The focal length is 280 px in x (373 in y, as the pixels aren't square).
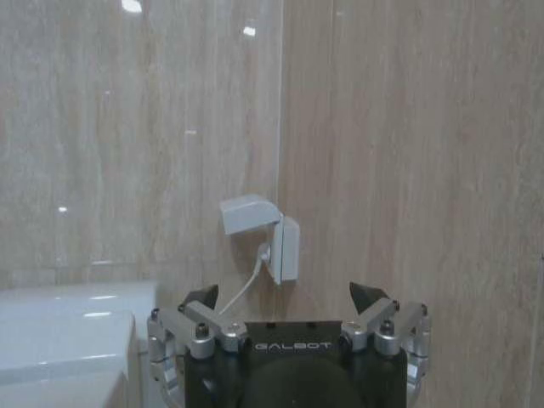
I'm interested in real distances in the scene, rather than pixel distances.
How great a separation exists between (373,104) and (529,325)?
0.736 feet

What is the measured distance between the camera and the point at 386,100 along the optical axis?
1.026ft

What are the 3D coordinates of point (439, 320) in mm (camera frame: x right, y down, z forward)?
(145, 74, 241)

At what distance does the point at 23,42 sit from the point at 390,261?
719 mm

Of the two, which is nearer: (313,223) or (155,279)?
(313,223)

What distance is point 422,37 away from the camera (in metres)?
0.263

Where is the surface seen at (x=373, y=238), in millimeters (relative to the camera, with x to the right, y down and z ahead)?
(119, 26, 332)

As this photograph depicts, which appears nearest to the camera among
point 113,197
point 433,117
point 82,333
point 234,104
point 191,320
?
point 191,320

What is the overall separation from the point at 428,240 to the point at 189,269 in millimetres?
515

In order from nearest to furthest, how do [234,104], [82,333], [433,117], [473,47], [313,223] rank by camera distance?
1. [473,47]
2. [433,117]
3. [82,333]
4. [313,223]
5. [234,104]

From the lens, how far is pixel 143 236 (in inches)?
23.71

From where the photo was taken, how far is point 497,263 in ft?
0.641

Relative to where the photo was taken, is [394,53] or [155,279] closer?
[394,53]

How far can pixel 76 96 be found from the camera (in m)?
0.560

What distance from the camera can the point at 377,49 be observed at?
32.9 cm

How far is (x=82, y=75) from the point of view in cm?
56.2

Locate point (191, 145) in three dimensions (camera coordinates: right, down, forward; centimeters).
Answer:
(-18.9, -10.9, 62.7)

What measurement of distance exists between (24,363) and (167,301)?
30.2 centimetres

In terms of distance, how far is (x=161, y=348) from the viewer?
0.153 meters

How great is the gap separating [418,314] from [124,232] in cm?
59.9

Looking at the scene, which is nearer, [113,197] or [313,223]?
[313,223]

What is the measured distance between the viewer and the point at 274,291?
26.18 inches

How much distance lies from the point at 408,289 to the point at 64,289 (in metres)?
0.567
